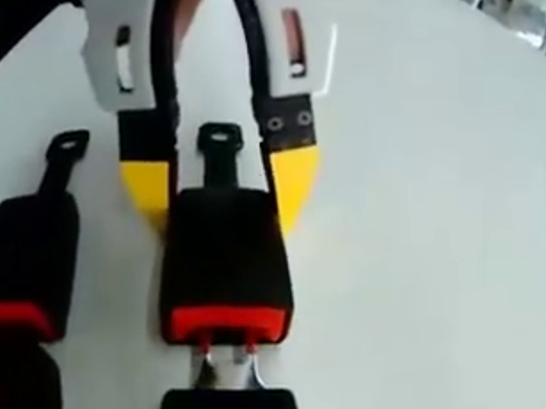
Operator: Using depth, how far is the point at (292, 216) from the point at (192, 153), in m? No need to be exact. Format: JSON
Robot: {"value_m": 0.09}
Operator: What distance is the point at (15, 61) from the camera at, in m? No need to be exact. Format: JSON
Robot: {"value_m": 0.33}
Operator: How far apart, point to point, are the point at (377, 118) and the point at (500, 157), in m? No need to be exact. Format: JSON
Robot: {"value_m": 0.13}
